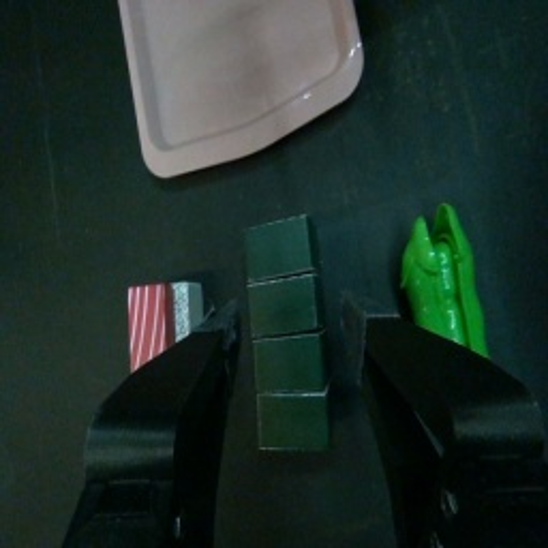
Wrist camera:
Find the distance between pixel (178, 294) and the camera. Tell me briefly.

Pixel (178, 294) has a depth from the camera of 0.200 m.

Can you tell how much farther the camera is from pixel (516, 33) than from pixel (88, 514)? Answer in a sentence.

Measured from the camera, pixel (516, 33) sits behind pixel (88, 514) by 0.117 m.

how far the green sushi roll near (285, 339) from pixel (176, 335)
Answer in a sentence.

In the real scene, the green sushi roll near (285, 339) and pixel (176, 335) are separated by 0.069 m, point to point.

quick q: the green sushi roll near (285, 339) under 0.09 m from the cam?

nope

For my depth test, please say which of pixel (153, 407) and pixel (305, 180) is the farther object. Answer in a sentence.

Looking at pixel (153, 407) and pixel (305, 180), the one further back is pixel (305, 180).

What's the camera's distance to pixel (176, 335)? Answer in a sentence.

As far as I can tell, pixel (176, 335) is 0.199 m from the camera.

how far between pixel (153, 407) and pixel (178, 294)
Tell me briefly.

distance from pixel (153, 407) to pixel (178, 294) is roughly 0.126 m

